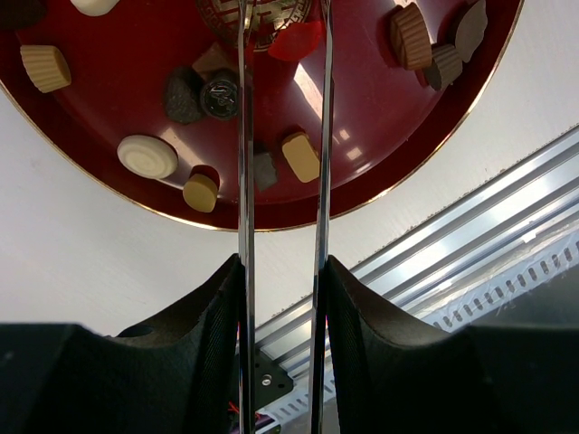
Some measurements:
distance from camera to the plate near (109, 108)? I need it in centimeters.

22.7 centimeters

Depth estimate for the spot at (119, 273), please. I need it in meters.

0.291 meters

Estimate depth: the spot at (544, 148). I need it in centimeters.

26.8 centimeters

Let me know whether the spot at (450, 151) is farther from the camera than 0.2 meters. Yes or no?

yes

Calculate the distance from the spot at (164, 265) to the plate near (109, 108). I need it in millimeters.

127 millimeters

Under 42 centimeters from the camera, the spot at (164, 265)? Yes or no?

yes

